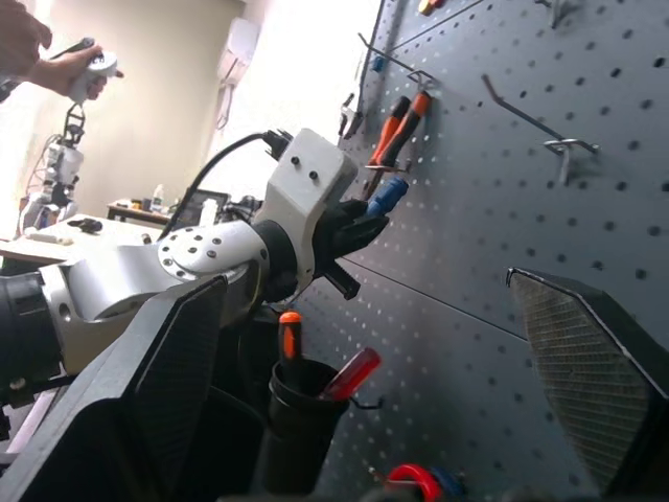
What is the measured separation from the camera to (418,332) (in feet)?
1.210

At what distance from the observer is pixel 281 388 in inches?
14.92

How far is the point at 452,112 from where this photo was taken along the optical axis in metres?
0.395

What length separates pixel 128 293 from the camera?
0.214m

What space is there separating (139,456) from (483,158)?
1.101 feet

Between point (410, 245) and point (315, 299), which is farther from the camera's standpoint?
point (315, 299)

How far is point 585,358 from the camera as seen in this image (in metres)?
0.076

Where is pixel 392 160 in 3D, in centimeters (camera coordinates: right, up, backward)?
(6.7, 9.8, -44.1)

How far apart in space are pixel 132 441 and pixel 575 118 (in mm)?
305

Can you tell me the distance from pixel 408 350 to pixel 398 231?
0.127m

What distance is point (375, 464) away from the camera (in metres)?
0.390

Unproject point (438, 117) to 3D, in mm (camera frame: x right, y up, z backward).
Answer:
(110, 136, -413)

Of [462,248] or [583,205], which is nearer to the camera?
[583,205]

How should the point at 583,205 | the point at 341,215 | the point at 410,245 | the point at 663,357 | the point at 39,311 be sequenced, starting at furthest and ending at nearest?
the point at 410,245 → the point at 341,215 → the point at 583,205 → the point at 39,311 → the point at 663,357

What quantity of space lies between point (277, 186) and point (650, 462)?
235 millimetres

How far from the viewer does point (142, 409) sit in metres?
0.064

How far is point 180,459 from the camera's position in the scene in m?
0.074

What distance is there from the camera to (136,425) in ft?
0.204

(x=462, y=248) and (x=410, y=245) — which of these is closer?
(x=462, y=248)

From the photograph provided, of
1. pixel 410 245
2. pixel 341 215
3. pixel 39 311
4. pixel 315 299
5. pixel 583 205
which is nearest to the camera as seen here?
pixel 39 311

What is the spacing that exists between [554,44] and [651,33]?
0.231 ft

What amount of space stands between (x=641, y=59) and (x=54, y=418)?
0.316 m

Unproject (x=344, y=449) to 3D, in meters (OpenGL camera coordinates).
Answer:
(0.016, -0.218, -0.449)
